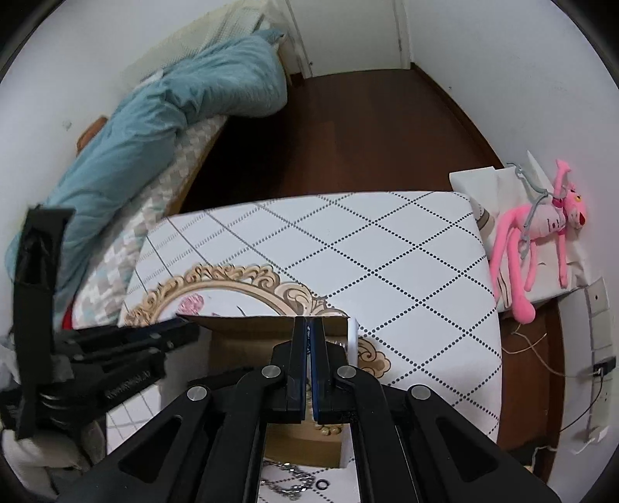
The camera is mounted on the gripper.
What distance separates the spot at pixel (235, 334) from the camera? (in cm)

The camera is 25.4 cm from the spot at pixel (235, 334).

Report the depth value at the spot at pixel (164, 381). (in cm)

I'd estimate 18.0 cm.

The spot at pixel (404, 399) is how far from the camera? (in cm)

Estimated at 6.6 cm.

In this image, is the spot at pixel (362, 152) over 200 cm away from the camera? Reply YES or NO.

NO

